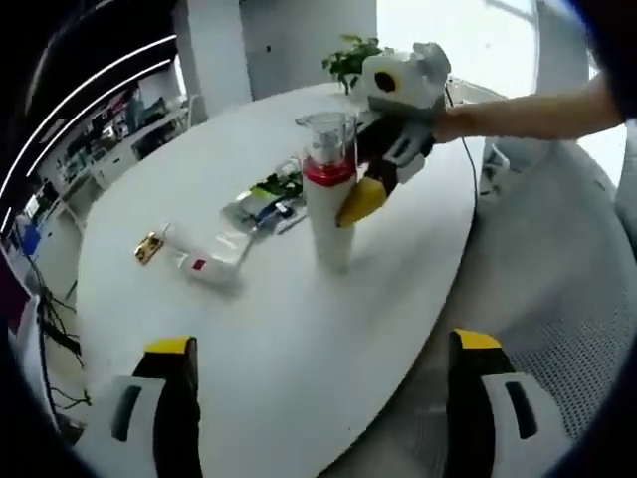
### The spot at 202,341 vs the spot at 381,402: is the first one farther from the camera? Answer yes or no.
yes

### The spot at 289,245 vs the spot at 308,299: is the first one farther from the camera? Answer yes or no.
yes

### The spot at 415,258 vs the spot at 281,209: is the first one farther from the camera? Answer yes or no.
no

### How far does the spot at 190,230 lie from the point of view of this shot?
314 mm

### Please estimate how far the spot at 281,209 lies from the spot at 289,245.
69 mm

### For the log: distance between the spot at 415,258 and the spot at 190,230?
354 mm

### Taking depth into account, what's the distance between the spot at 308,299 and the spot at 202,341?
137 mm

